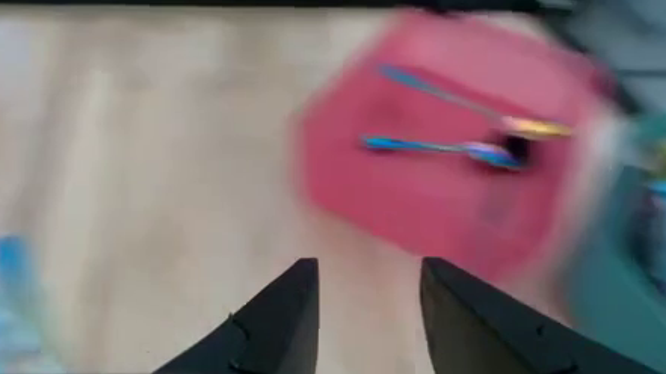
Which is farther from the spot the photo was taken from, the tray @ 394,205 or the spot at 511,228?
The spot at 511,228
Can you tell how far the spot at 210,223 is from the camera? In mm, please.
350 mm
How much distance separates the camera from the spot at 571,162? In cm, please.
42.3 cm
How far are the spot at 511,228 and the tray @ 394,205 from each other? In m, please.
0.116 m
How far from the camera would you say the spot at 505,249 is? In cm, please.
30.4 cm
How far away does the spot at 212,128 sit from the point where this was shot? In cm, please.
41.8 cm
